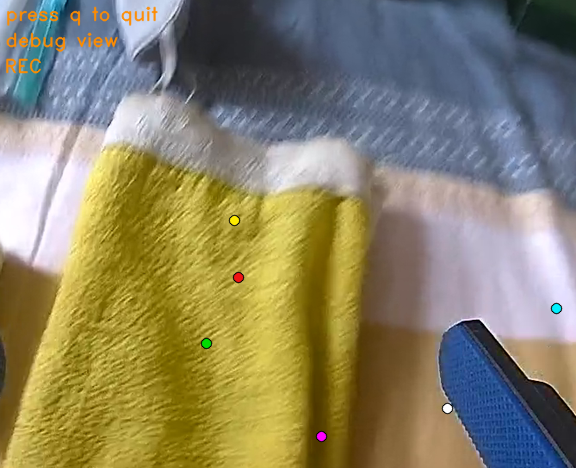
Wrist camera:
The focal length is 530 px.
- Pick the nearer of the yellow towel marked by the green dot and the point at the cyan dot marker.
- the yellow towel marked by the green dot
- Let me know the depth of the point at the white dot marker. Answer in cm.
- 16.4 centimetres
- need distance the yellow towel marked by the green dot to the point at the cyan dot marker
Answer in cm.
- 13.4 centimetres
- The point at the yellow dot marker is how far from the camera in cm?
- 17.1 centimetres
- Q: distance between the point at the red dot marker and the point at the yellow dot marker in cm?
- 2.1 centimetres
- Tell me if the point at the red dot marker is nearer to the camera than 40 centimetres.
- yep
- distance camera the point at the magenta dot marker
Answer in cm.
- 14.3 centimetres
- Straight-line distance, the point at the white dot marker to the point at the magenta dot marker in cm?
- 4.8 centimetres
